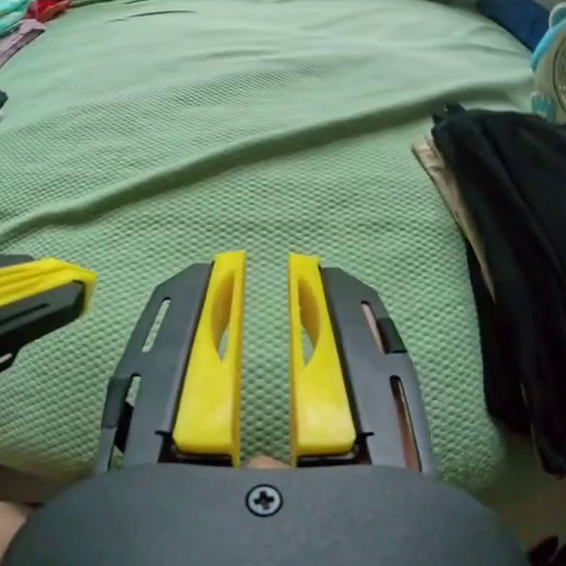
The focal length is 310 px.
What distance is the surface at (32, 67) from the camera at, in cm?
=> I'd say 39.6 centimeters.
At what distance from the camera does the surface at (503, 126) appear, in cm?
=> I'd estimate 22.8 centimeters.
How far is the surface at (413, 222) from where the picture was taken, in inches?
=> Estimated at 9.9 inches.
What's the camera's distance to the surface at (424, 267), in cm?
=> I'd estimate 23.5 centimeters.
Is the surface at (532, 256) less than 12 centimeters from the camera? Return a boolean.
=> False
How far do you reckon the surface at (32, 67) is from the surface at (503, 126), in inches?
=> Close to 31.4 inches.
